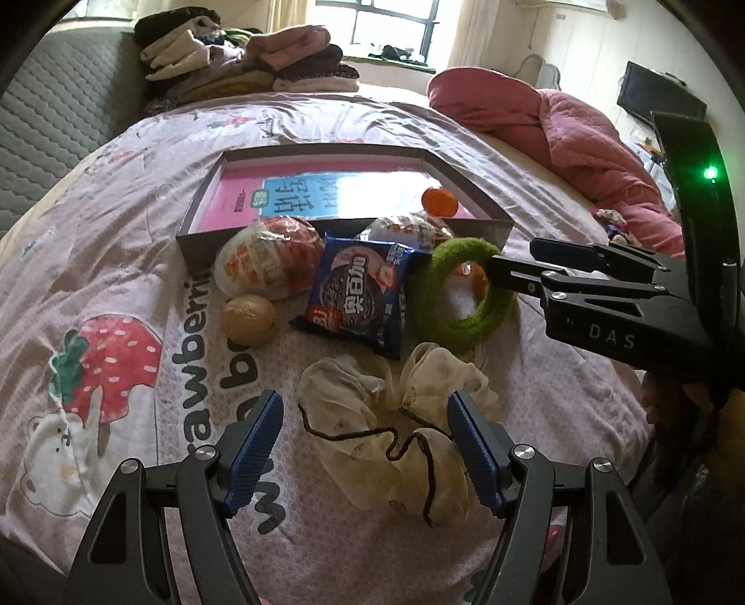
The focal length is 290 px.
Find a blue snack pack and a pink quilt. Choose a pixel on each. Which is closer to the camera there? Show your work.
Blue snack pack: at (355, 301), depth ≈ 15.8 cm
Pink quilt: at (552, 127), depth ≈ 56.0 cm
Depths: 15.8 < 56.0
Closer to the camera: blue snack pack
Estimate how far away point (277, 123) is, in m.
0.48
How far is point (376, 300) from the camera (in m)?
0.16
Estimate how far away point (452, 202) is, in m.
0.26
